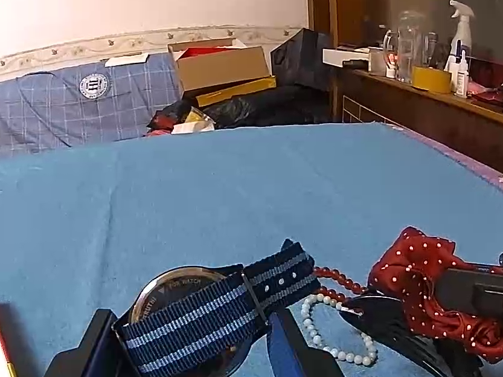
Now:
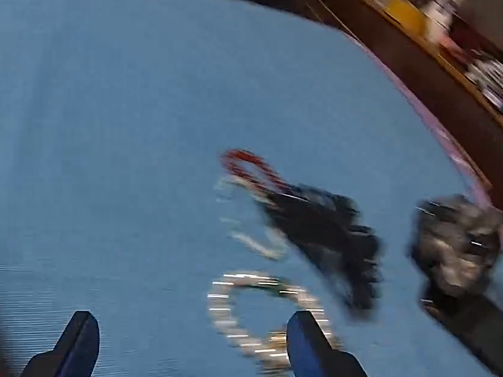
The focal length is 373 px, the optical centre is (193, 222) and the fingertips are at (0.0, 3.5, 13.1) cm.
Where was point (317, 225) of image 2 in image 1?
[398, 315]
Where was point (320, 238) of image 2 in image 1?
[404, 328]
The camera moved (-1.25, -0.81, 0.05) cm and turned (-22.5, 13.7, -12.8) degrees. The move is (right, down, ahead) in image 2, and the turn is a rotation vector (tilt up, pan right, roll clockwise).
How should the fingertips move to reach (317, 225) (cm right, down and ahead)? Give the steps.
In image 1: (398, 315)
Lens distortion: too large to triangulate
Depth by eye ~ 26.4 cm
Right of the camera ~ 9.1 cm
Down from the camera ~ 0.2 cm
From the fingertips = (right, down, depth) - fingertips = (9.1, 0.2, 26.4) - (0.0, 3.5, 13.1) = (9.1, -3.3, 13.3) cm
Between the fingers? no
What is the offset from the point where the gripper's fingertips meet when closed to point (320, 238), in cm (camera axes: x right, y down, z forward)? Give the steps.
In image 1: (404, 328)
Lens distortion: too large to triangulate
Depth by eye ~ 26.1 cm
Right of the camera ~ 9.2 cm
Down from the camera ~ 1.2 cm
From the fingertips = (right, down, depth) - fingertips = (9.2, 1.2, 26.1) - (0.0, 3.5, 13.1) = (9.2, -2.3, 13.0) cm
Between the fingers? no
